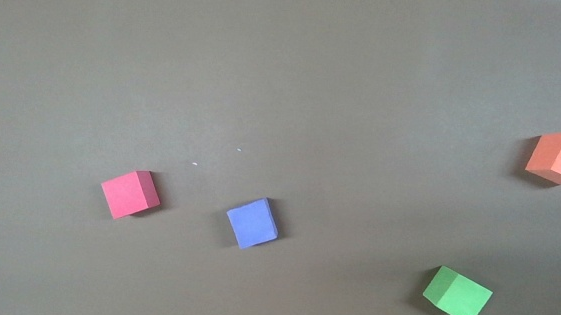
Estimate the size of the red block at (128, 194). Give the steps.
Real span ≈ 7.5 cm
Edge pixels: (107, 201), (154, 186)
Span in pixels = √((154 − 107)² + (201 − 186)²) = 49 px
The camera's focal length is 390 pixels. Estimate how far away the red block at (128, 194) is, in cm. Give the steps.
Depth = focal length × real span / span in pixels = 390 × 7.5 / 49 = 59.7 cm
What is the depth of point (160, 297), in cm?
67.1
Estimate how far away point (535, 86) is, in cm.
59.8
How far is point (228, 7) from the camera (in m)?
0.617
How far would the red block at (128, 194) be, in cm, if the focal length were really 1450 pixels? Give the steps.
Depth = focal length × real span / span in pixels = 1450 × 7.5 / 49 = 221.9 cm
